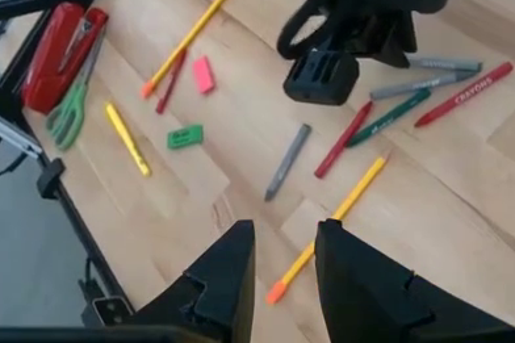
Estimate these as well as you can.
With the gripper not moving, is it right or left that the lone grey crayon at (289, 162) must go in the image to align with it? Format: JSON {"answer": "left"}
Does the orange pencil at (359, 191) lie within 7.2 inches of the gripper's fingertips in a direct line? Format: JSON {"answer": false}
